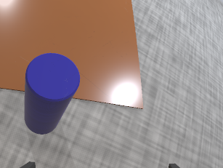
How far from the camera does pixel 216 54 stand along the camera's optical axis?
1.313 ft

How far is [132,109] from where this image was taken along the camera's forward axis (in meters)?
0.235

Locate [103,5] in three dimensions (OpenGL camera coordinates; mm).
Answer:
(-13, 127, -303)

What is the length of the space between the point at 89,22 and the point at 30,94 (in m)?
0.183

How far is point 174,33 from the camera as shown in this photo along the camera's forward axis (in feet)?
1.165

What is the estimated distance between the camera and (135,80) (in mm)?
256

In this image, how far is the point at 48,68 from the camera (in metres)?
0.120

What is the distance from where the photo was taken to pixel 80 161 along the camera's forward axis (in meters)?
0.181

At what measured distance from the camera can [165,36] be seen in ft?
1.105

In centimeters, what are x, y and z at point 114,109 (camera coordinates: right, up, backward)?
(0.3, -2.9, -22.5)

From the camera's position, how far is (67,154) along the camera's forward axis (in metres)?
0.179

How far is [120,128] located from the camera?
0.217 meters

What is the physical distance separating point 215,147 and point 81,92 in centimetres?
22.3

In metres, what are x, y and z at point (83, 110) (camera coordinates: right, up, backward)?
(-0.030, -0.028, -0.208)
